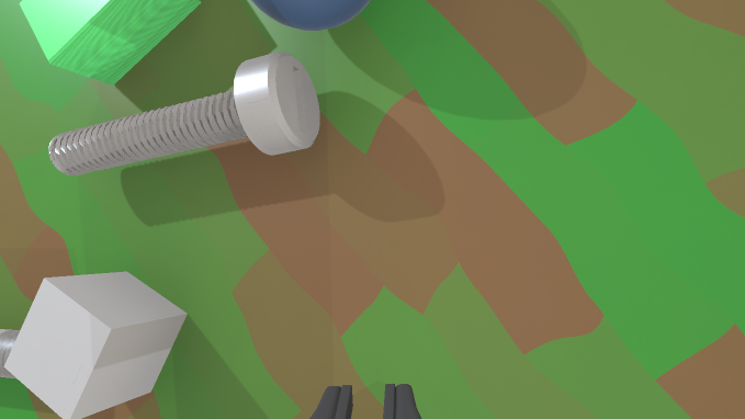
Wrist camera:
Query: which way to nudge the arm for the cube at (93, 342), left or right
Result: left
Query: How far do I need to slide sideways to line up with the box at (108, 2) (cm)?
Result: My estimate is 11.6 centimetres left.
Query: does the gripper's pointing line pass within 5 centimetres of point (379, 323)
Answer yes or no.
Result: Yes
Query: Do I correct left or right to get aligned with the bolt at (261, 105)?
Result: I'm going with left.
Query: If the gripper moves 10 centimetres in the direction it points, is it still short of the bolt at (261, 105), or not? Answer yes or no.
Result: No
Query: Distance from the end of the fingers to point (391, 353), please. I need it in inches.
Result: Around 3.4 inches, I'd say.
